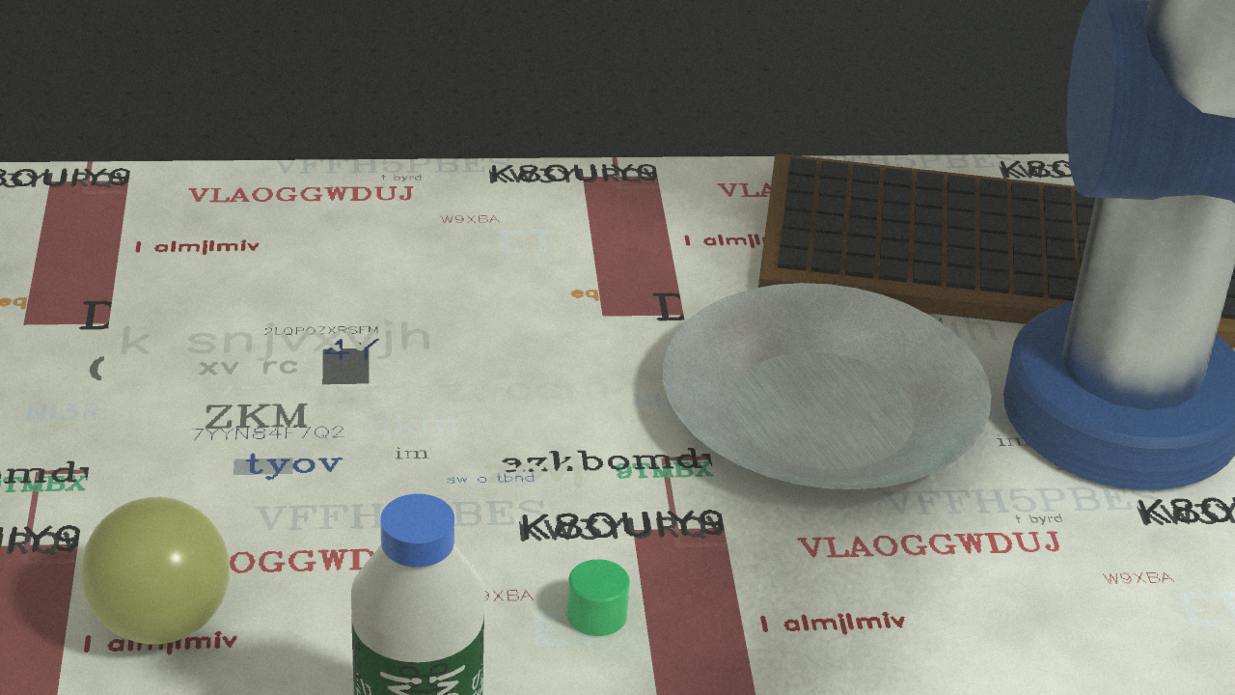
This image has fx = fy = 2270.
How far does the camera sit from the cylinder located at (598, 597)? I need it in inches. 41.2 inches
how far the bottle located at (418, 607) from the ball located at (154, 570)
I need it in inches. 5.8 inches
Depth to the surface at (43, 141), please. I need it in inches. 118.0 inches
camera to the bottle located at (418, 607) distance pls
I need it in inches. 36.3 inches
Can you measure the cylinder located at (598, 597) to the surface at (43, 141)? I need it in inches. 83.7 inches
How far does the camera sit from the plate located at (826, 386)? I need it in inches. 47.7 inches
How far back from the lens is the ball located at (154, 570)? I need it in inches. 39.4 inches
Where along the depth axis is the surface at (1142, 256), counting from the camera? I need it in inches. 43.6 inches
